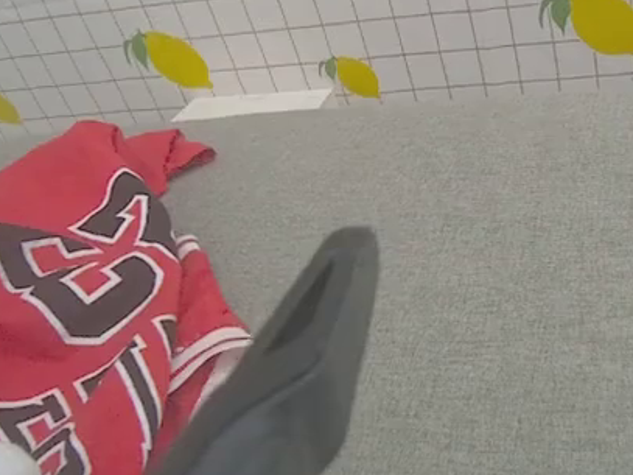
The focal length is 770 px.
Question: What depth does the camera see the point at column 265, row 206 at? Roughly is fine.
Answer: Approximately 38 cm.

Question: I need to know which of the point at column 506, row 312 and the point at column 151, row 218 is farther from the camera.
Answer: The point at column 151, row 218, it's more distant.

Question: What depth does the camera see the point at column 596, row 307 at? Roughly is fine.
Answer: Roughly 26 cm.

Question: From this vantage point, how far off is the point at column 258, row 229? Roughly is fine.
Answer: The camera is 37 cm from the point at column 258, row 229.

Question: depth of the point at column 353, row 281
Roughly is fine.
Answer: It's about 10 cm away.

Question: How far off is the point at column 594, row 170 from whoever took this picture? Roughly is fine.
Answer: It's roughly 33 cm from the lens.

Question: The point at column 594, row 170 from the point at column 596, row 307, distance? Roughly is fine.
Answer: Around 9 cm.

